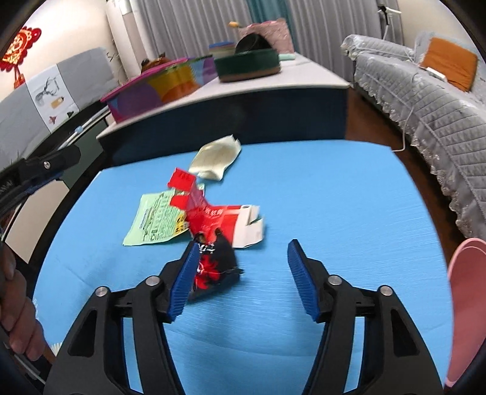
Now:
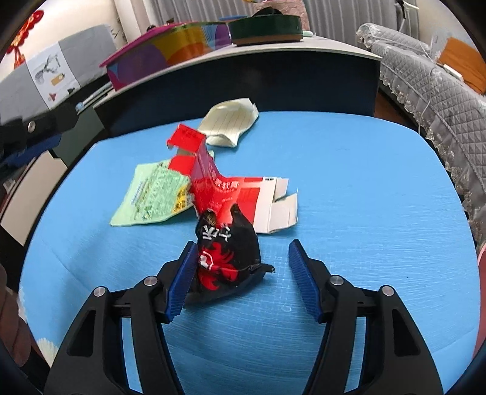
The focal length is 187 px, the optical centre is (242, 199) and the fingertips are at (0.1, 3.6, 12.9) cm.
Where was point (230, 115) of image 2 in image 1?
[216, 153]
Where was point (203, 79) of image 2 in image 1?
[194, 118]
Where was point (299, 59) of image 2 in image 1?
[276, 96]
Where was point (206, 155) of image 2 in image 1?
[196, 191]
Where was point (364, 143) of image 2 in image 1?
[331, 168]
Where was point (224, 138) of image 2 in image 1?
[212, 173]
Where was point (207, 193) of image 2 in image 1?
[198, 220]
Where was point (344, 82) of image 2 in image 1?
[317, 112]
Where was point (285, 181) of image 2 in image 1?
[257, 208]
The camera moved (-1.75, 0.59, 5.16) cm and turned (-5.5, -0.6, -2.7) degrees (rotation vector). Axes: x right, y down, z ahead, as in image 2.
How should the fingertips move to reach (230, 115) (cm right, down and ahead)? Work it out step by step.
In image 1: (216, 153)
Lens distortion: too large to triangulate
Depth ≈ 20.8 cm
Right of the camera ≈ -1.5 cm
Down from the camera ≈ -10.1 cm
Offset = (right, down, depth) − fingertips = (-1.5, -10.1, 20.8) − (0.1, 3.6, 12.9) = (-1.6, -13.7, 7.9) cm
Between the fingers? no
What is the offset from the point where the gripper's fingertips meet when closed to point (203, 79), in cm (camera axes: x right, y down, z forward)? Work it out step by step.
In image 1: (194, 118)
Lens distortion: too large to triangulate
Depth ≈ 24.2 cm
Right of the camera ≈ -6.0 cm
Down from the camera ≈ -18.5 cm
Offset = (right, down, depth) − fingertips = (-6.0, -18.5, 24.2) − (0.1, 3.6, 12.9) = (-6.1, -22.1, 11.3) cm
Between the fingers? no
